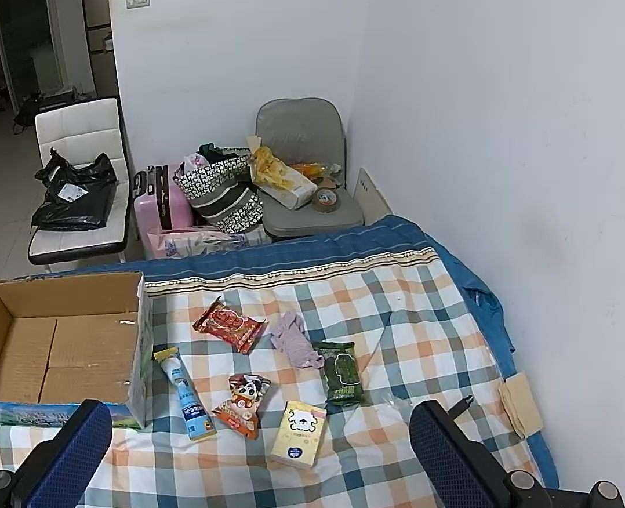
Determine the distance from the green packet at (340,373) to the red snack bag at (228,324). approx. 22.2 centimetres
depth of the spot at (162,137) approx. 145.0 centimetres
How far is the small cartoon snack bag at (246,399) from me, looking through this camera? approx. 51.5 centimetres
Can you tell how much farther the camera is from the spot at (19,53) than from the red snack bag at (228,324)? approx. 213.9 centimetres
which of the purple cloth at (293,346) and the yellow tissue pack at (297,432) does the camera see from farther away the purple cloth
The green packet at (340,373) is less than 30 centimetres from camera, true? no
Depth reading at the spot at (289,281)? approx. 75.8 centimetres
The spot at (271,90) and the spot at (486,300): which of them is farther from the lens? the spot at (271,90)
